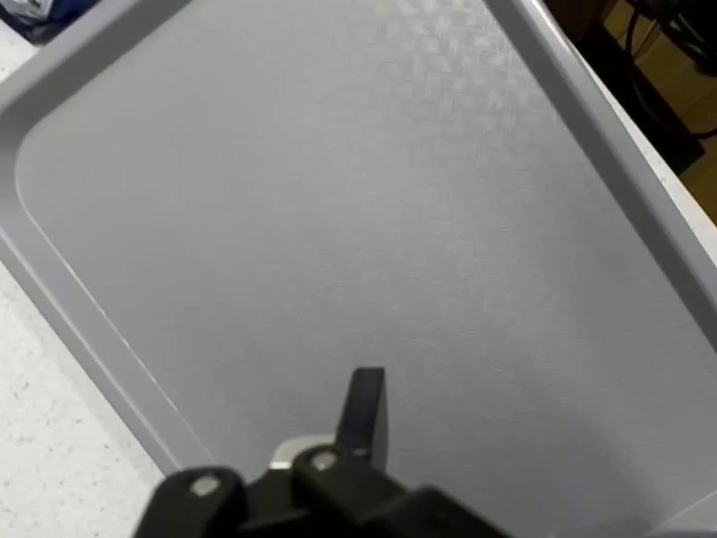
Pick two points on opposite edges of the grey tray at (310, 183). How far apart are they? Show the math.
Actual size: about 36.9 cm
Edge pixels: (7, 266), (713, 266)
Apparent size = 713 - 7 = 706 px
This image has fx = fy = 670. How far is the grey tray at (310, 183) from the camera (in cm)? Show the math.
Depth = focal length * actual size / apparent size = 670 * 36.9 / 706 = 35.0 cm
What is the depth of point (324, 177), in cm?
35.8
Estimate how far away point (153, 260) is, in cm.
36.9
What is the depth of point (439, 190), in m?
0.35
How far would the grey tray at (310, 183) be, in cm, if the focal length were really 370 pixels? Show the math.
Depth = focal length * actual size / apparent size = 370 * 36.9 / 706 = 19.3 cm
